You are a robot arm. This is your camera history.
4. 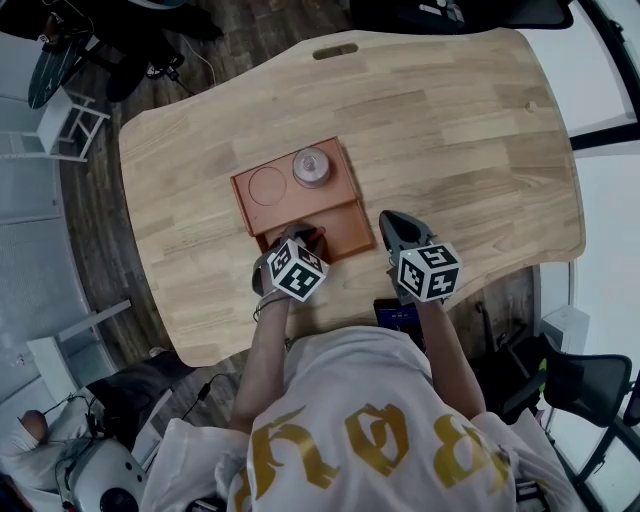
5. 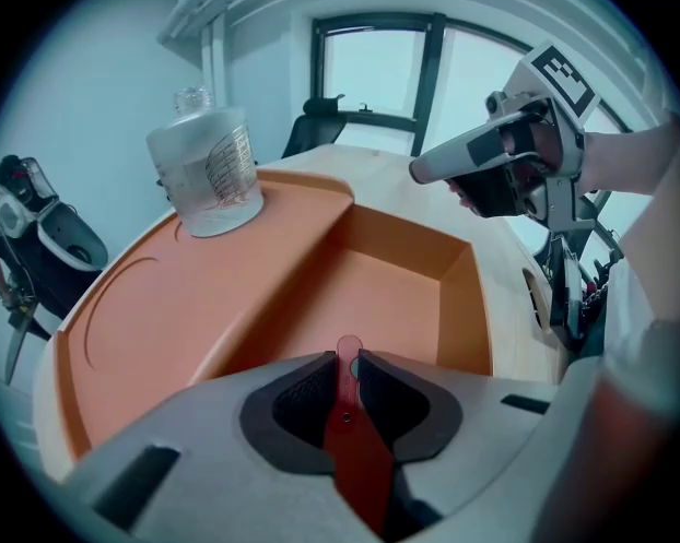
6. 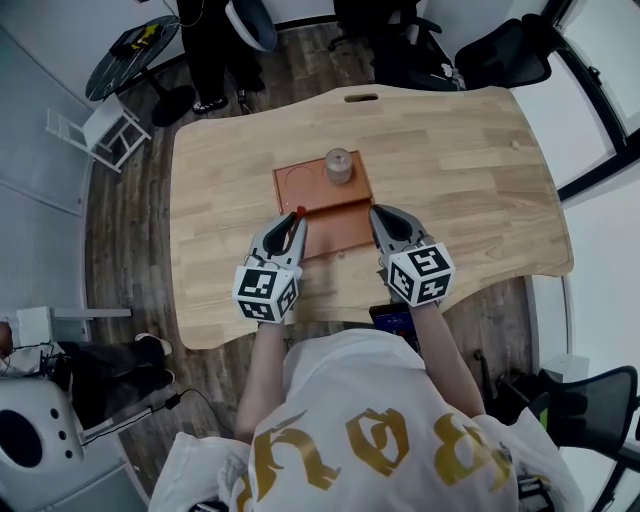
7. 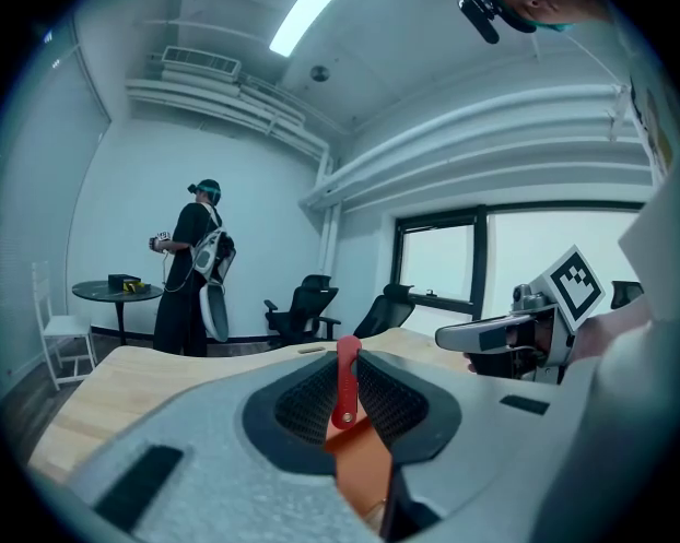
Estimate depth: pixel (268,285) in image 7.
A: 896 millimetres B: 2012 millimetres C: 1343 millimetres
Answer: B
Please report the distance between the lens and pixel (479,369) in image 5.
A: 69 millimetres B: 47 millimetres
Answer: A
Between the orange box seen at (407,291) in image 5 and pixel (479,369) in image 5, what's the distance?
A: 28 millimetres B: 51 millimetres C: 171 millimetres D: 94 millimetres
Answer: D
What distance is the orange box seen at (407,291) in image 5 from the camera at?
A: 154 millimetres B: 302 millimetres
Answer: A
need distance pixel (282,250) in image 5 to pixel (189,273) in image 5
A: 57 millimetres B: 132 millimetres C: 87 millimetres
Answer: A
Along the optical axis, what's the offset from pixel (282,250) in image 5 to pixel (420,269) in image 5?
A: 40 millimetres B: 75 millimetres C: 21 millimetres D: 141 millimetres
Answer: B
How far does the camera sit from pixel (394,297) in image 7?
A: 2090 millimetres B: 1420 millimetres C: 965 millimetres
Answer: B
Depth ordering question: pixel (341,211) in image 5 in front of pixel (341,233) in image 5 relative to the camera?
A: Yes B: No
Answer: A
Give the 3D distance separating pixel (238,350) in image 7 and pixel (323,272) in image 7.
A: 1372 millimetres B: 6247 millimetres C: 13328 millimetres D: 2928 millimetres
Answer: A
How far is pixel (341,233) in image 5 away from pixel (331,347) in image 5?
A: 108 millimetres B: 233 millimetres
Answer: A
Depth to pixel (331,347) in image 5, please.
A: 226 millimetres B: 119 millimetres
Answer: B
